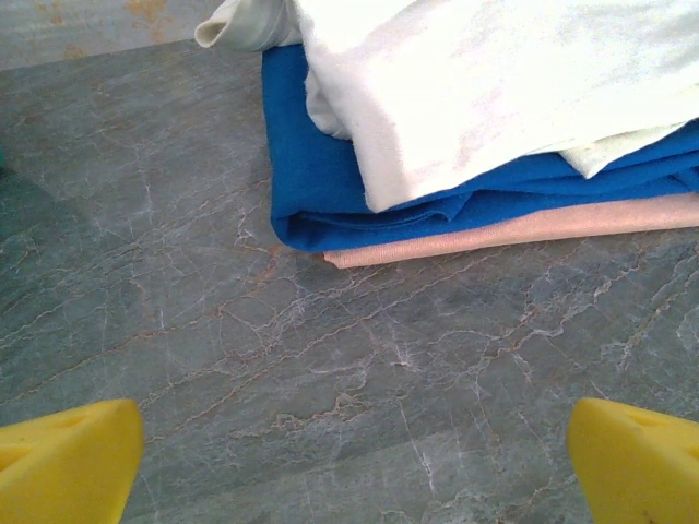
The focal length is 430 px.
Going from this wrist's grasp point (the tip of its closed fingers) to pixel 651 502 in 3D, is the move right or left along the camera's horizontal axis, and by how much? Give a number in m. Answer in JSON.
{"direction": "right", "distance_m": 0.048}

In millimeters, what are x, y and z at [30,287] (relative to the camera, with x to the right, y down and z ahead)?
(-154, 14, 201)

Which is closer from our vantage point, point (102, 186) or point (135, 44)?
point (102, 186)

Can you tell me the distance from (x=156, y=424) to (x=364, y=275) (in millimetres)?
103

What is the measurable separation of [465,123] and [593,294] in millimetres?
94

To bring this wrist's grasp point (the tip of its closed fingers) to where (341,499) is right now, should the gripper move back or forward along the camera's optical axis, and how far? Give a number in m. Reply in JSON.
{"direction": "forward", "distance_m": 0.046}

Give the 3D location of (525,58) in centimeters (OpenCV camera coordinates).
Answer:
(6.6, -7.7, 16.4)

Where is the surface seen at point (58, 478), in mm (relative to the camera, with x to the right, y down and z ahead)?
(-48, 36, 69)

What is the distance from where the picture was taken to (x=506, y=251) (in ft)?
0.66

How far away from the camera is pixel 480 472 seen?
0.469ft

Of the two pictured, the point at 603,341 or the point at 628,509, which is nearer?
the point at 628,509

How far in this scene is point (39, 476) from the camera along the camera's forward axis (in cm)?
6.5

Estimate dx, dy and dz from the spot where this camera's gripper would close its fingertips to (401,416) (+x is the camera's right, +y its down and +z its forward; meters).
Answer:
(0.017, 0.023, 0.062)

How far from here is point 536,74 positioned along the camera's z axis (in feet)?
0.53

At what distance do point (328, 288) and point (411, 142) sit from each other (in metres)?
0.07

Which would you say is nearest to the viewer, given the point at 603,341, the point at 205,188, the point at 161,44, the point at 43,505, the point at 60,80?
the point at 43,505

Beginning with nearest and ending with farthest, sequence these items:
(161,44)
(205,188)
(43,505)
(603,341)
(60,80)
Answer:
(43,505)
(603,341)
(205,188)
(60,80)
(161,44)

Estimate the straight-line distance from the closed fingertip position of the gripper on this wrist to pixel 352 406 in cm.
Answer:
6.9

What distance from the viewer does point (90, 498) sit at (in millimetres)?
76

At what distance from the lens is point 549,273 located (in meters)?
0.19

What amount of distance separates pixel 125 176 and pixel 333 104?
152mm

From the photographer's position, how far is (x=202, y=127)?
278 millimetres

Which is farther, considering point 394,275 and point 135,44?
point 135,44

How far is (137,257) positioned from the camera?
21.0cm

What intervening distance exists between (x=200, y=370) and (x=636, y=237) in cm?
20.7

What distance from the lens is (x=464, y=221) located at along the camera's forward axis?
0.18 metres

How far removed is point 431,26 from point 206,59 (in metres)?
0.23
